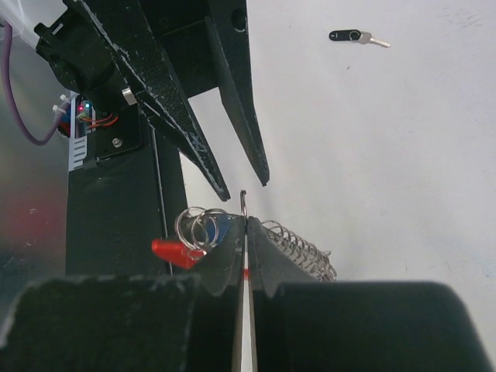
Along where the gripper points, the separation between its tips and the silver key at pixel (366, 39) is 39 cm.
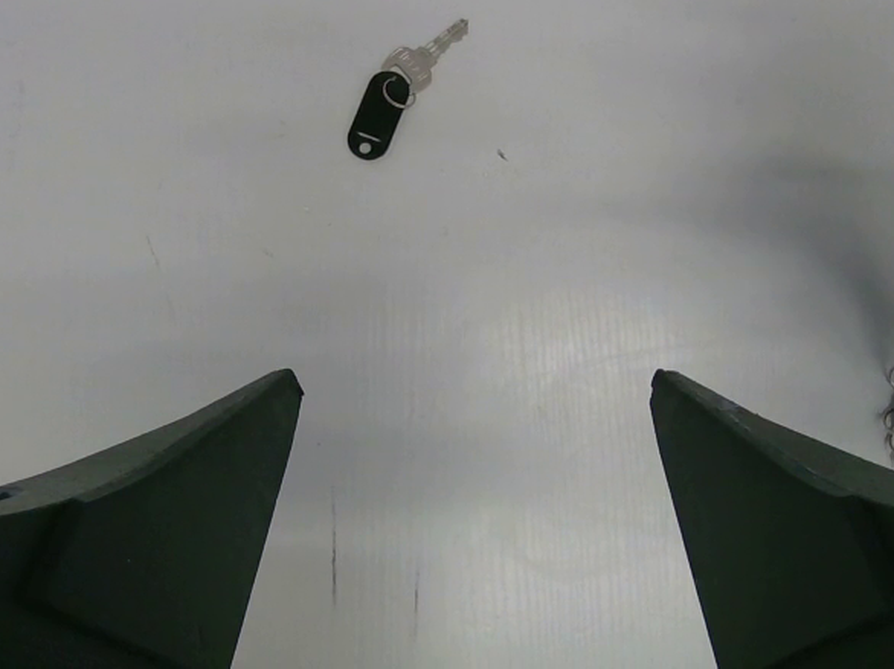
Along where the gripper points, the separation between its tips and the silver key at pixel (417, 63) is 22 cm.
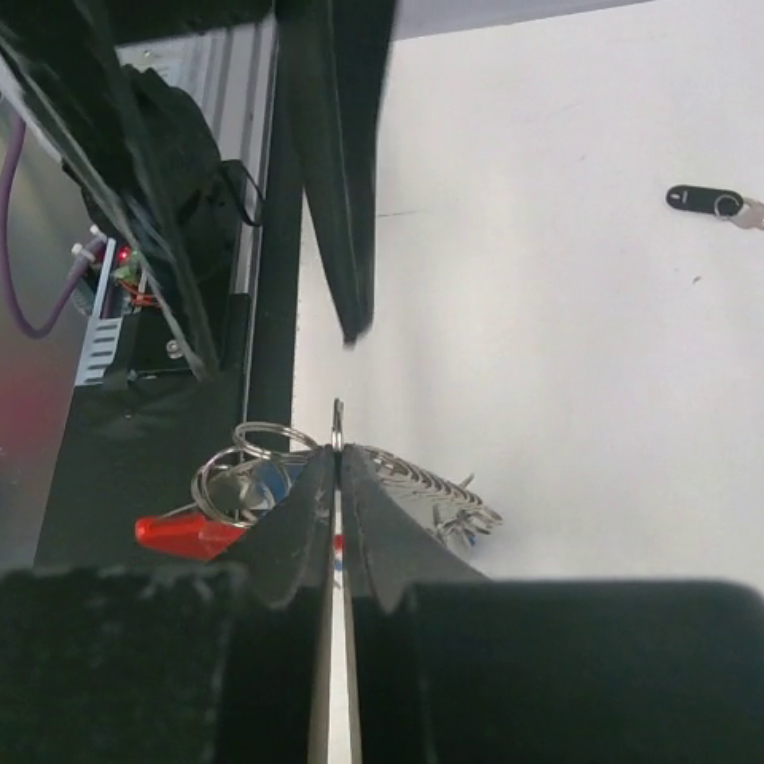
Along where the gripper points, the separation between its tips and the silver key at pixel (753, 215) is 27 cm.
